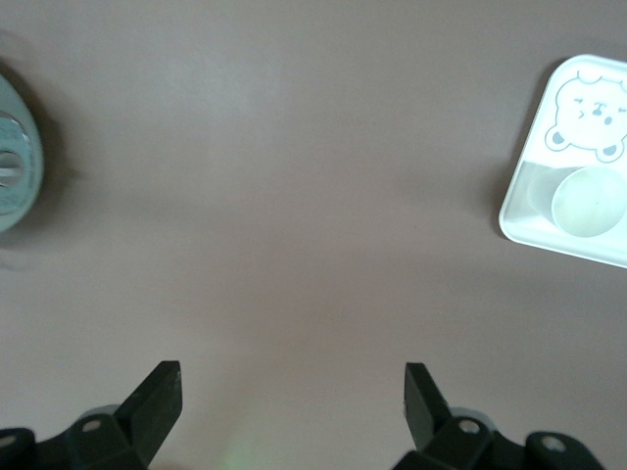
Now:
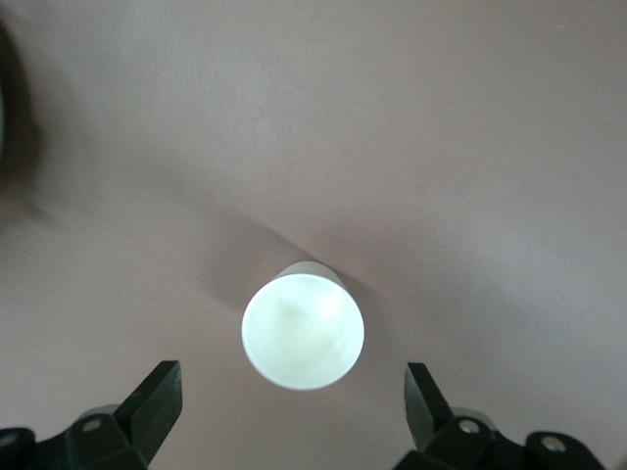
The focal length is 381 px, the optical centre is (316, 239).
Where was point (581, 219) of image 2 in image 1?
[391, 34]
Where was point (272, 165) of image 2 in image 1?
[187, 86]
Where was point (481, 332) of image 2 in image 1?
[360, 139]
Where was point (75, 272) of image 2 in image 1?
[109, 201]
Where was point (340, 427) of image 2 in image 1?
[299, 238]
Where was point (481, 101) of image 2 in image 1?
out of view
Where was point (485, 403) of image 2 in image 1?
[385, 187]
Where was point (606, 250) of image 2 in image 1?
[417, 47]
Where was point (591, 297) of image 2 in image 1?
[422, 84]
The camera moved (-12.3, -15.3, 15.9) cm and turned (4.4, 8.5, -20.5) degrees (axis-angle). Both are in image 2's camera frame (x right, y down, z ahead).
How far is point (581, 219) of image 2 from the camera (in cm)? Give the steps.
In image 1: (391, 34)
Lens distortion: small
Corrected for the turn = (391, 34) rotated by (-4.4, -8.5, 20.5) degrees = (391, 102)
Parallax in x = 391 - 581 = -190 px
Pixels from centre = 391 - 316 = 75 px
Depth = (focal length * move right - pixels from centre * move ahead) / parallax = (381 * (-12.3) - 75 * 15.9) / (-190) = (-4686.3 - 1192.5) / (-190) = -5878.8 / (-190) = 30.9 cm
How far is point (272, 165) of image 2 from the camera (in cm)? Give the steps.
In image 1: (187, 86)
Lens distortion: small
Corrected for the turn = (187, 86) rotated by (-4.4, -8.5, 20.5) degrees = (187, 66)
Parallax in y = 66 - 165 = -99 px
Pixels from centre = 66 - 239 = -173 px
Depth = (focal length * move down - pixels from centre * move ahead) / parallax = (381 * (-15.3) - (-173) * 15.9) / (-99) = (-5829.3 - (-2750.7)) / (-99) = -3078.6 / (-99) = 31.1 cm
